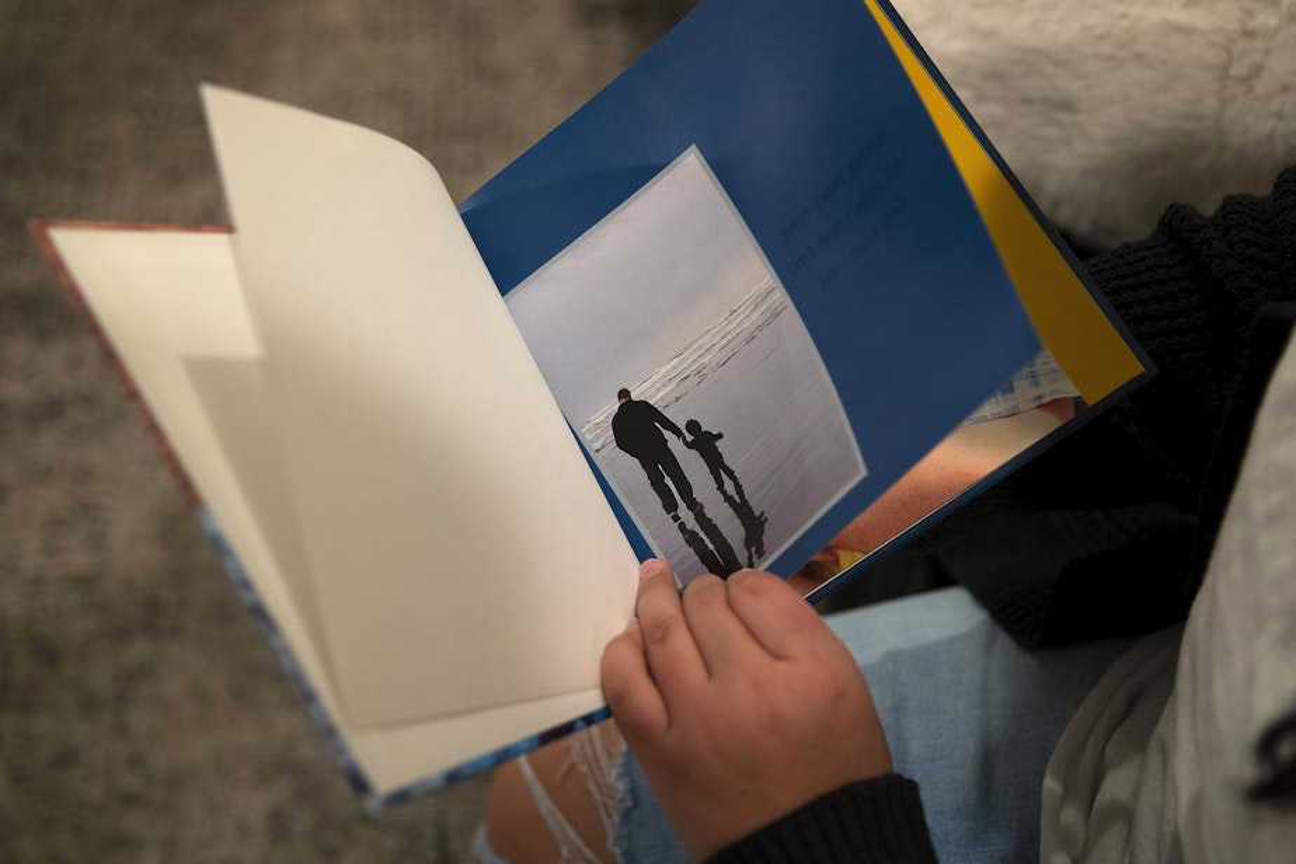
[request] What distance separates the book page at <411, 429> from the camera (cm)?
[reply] 42.8 cm.
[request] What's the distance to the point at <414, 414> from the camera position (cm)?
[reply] 43.2 cm.
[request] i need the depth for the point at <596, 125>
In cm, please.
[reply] 49.2 cm.
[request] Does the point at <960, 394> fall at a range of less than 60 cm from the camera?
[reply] Yes.
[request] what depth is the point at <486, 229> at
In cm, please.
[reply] 50.3 cm.
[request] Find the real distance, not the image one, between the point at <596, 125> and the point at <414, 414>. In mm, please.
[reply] 147 mm.
